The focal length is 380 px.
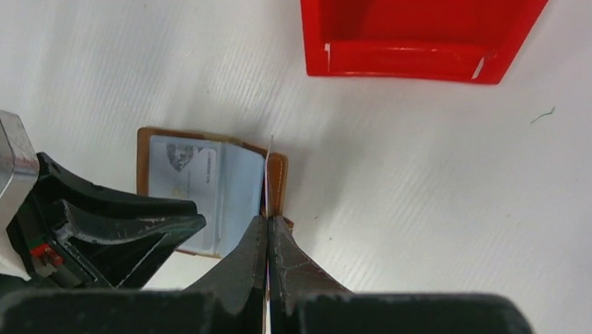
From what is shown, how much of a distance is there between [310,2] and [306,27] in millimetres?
17

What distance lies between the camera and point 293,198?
0.302 meters

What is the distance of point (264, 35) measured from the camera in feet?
0.939

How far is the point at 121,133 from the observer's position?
1.036 feet

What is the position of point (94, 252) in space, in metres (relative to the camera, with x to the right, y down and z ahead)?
(-0.113, 0.047, 0.203)

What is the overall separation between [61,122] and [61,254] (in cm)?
19.2

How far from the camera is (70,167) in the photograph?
12.89 inches

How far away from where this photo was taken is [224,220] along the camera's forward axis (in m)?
0.309

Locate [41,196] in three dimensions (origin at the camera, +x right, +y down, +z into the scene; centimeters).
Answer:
(-13.5, 1.6, 19.2)

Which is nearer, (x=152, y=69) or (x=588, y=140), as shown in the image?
(x=588, y=140)

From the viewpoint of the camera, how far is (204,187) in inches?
11.88

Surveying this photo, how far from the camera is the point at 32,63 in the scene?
0.319 meters

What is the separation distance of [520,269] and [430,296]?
0.982 feet

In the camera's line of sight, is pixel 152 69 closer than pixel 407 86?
No

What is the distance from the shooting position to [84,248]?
19.2 cm

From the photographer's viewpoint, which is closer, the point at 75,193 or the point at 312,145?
the point at 75,193

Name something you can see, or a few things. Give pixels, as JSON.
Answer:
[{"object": "credit card", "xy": [267, 174]}]

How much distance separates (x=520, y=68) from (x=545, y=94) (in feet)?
0.077
